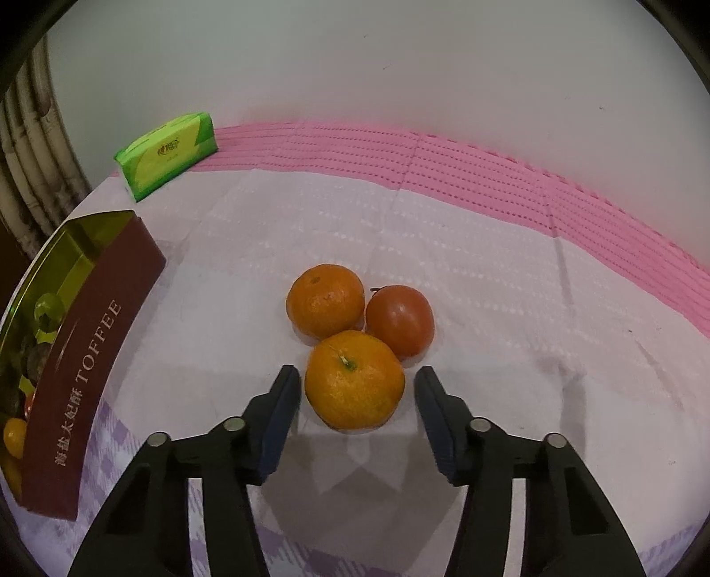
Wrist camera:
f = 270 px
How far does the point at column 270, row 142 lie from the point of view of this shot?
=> About 29.8 cm from the camera.
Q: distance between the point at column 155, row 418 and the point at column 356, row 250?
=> Best guess: 16.0 cm.
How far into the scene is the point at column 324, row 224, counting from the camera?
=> 19.1 cm or so.
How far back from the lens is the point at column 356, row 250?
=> 17.6 cm.
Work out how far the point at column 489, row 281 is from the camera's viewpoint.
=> 16.0 cm or so.
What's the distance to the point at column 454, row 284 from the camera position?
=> Maybe 15.9 cm.
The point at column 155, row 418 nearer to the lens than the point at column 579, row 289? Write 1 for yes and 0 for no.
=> 1
